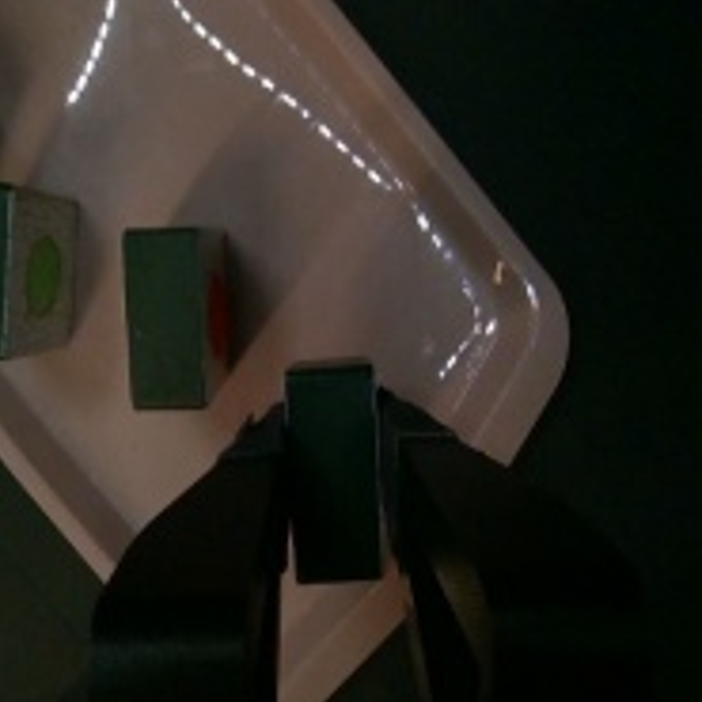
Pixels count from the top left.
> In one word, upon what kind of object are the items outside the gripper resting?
Tray
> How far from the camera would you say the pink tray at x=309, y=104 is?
18.4 cm
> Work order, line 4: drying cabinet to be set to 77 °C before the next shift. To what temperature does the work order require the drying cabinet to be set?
77 °C
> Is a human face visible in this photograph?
No, none is visible.
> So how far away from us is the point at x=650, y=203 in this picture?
18.8 cm
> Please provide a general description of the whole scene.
In a dimly lit setting, a pale pinkish tray with rounded corners and raised edges lies on a dark surface, with a broken line of light reflected in it. Two dark green-sided blocks rest on the tray, one showing a green oval and the other a red patch. A black gripper at the bottom of the view has another dark green block between its fingers.
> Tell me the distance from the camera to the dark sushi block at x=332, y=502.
13.3 cm
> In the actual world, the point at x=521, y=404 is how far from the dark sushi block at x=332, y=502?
7.5 cm
